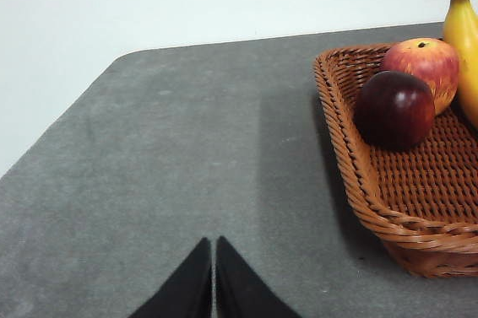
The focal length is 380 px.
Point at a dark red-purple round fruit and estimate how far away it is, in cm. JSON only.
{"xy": [394, 111], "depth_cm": 31.4}
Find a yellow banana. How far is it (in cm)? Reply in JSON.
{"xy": [459, 29], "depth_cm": 36.7}
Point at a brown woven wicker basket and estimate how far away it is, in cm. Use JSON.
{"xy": [415, 196], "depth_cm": 29.0}
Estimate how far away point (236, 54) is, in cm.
66.5
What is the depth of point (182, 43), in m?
0.724
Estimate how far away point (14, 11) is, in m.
0.720
